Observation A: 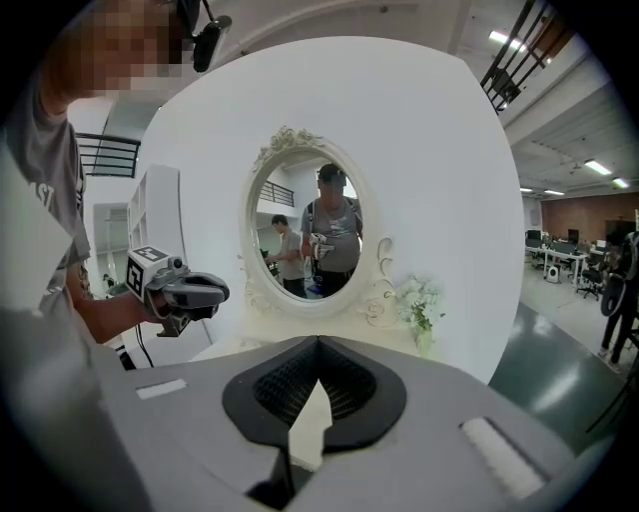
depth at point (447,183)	379mm
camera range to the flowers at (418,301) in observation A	398mm
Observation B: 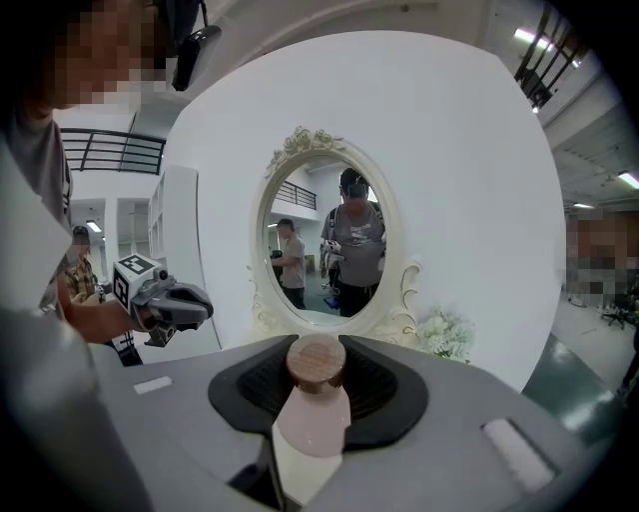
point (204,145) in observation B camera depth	1020mm
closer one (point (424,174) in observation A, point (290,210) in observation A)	point (424,174) in observation A
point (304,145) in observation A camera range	476mm
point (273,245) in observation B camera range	686mm
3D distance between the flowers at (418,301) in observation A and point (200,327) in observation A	1511mm
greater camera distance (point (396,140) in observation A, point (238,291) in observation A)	point (238,291) in observation A
